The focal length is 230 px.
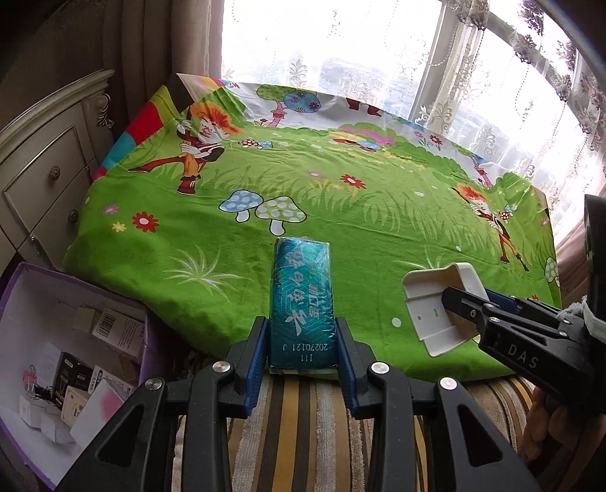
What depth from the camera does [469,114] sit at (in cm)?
48.2

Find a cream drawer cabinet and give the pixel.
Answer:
[41, 178]

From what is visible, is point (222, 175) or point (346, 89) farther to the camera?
point (346, 89)

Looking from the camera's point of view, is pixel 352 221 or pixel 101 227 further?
pixel 352 221

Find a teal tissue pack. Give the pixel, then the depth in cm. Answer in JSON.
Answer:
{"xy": [301, 299], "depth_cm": 11.0}

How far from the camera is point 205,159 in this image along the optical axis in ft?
1.081

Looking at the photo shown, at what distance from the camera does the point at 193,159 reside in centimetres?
32.1

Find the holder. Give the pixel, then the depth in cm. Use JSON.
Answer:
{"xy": [436, 303], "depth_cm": 15.7}

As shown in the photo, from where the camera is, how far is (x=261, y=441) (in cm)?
10.5

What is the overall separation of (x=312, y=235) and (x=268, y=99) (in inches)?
19.21

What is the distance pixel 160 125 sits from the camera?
0.293m

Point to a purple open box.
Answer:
(75,356)

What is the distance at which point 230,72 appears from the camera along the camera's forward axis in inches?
19.11

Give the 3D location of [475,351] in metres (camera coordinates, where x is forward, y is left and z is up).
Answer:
(0.163, -0.168, -0.086)

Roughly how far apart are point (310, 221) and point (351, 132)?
381 millimetres

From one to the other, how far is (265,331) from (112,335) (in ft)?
0.666

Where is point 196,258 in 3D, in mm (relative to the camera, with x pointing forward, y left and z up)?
(208, 97, 3)

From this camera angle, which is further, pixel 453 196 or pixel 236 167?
pixel 453 196

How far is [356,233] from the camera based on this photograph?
0.864 feet

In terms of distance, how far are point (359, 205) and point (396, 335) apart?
0.178 meters

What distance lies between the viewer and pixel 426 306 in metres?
0.154

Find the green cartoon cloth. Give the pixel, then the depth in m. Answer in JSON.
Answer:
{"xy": [340, 212], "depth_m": 0.284}
